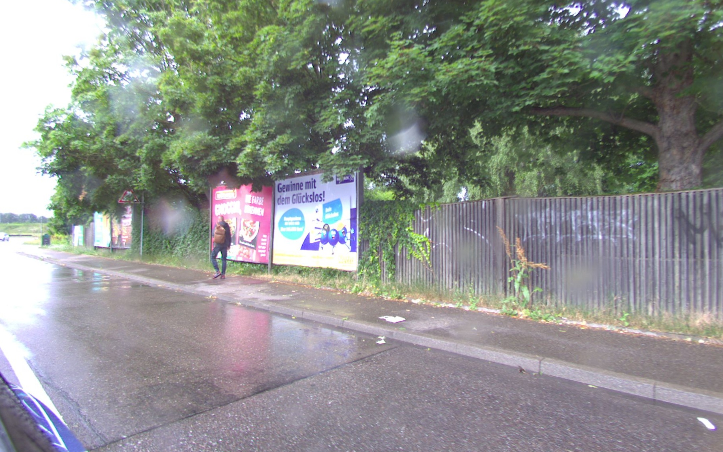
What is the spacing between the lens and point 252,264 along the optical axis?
41.9 ft

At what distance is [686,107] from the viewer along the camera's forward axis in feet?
20.8

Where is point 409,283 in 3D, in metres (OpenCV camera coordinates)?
(1.01, 1.18, 8.46)

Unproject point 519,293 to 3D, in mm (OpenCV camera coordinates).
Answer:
(2727, 1129, 6864)

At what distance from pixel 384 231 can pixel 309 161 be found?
230 centimetres

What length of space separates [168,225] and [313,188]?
972 centimetres

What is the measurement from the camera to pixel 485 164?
393 inches

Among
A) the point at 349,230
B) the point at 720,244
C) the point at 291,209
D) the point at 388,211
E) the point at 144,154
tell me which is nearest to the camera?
the point at 720,244

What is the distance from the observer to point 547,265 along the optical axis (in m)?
6.83

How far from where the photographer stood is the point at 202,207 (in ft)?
62.6

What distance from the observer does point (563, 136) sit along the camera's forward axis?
8.75 metres

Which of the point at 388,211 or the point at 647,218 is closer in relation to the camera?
the point at 647,218

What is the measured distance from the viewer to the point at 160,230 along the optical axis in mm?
17587

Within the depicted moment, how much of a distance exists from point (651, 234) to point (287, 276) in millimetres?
8577

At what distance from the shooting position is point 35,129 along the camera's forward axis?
1518cm

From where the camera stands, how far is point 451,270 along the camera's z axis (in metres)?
8.09

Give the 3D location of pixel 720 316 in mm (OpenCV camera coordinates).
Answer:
(4830, 1178, 5341)

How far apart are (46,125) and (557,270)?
59.5 ft

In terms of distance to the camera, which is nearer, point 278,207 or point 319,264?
point 319,264

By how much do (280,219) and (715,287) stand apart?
983 centimetres

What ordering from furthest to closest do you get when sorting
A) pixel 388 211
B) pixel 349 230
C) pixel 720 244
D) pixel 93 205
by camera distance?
pixel 93 205 → pixel 349 230 → pixel 388 211 → pixel 720 244

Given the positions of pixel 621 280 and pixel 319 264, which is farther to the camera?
pixel 319 264

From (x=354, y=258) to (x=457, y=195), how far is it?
21371mm
